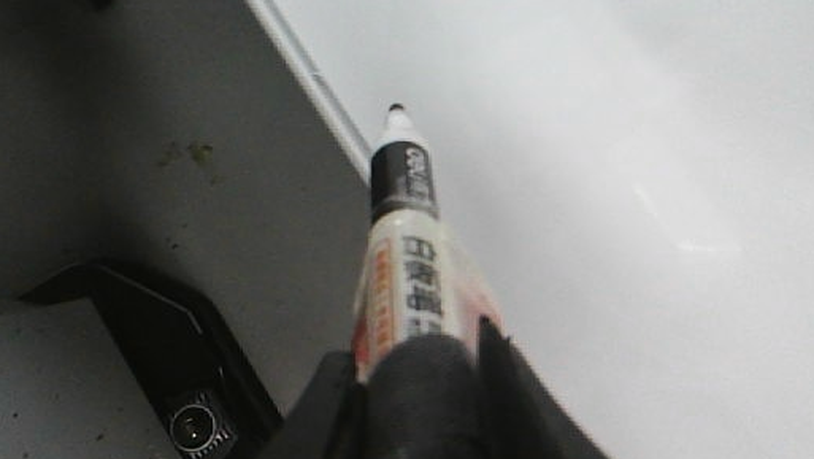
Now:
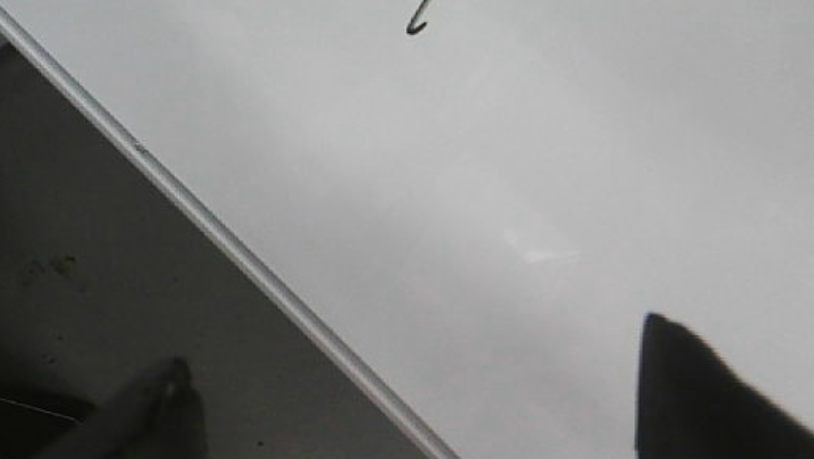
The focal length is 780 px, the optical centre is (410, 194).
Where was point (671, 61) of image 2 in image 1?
out of view
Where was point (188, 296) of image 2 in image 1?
[314, 210]
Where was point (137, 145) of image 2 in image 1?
[318, 77]
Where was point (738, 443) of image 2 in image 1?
on the gripper
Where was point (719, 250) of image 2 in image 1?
out of view
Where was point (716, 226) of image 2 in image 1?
out of view
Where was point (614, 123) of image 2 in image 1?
out of view
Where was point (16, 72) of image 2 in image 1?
out of view
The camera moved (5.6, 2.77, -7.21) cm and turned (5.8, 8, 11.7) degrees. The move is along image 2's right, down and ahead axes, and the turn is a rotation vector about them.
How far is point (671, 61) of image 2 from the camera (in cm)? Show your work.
In image 1: out of view, so can't triangulate
Estimated depth ≈ 30.6 cm
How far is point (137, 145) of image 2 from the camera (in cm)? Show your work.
In image 1: (318, 77)
Lens distortion: small
With the camera's turn undone = (318, 77) rotated by (-5.8, -8, -11.7) degrees = (193, 187)
Shift in x = 193 − 137 = 56 px
Pixels from centre = 193 − 410 = -217 px
Depth = (focal length × move right − pixels from centre × move ahead) / shift = (780 × 5.6 − (-217) × (-7.21)) / 56 = (4368 − 1564.57) / 56 = 2803.43 / 56 = 50.1 cm
